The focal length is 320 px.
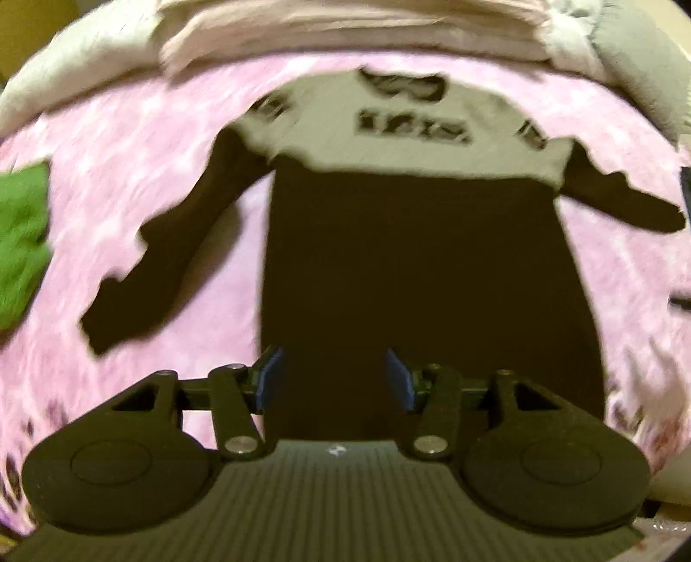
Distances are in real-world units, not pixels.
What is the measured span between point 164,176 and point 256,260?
19.7cm

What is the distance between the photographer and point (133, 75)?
0.496 m

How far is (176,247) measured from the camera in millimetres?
313

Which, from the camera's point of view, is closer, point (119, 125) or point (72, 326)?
point (72, 326)

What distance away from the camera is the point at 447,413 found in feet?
0.246

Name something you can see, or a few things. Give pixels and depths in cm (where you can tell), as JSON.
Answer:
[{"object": "pink bedspread", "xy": [143, 143], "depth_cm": 40.4}, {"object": "long-sleeved shirt", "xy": [427, 268]}, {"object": "green cloth", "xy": [21, 241]}]

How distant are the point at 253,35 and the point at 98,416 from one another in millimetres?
656

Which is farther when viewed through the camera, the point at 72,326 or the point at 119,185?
the point at 119,185

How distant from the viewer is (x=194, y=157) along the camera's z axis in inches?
15.14

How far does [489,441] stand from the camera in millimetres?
60

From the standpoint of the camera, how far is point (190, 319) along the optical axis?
29.6 centimetres

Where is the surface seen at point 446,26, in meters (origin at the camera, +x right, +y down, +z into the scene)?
(0.214, -0.497, 0.454)

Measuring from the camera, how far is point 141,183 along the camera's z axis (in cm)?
37.1

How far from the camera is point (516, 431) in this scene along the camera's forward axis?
0.061 meters

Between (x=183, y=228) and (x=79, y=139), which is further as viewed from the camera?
(x=79, y=139)

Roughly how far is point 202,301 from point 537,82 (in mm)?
720

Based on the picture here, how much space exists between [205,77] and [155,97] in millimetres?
99

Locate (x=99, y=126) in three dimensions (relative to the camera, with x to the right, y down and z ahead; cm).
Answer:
(-44.1, -29.3, 43.3)
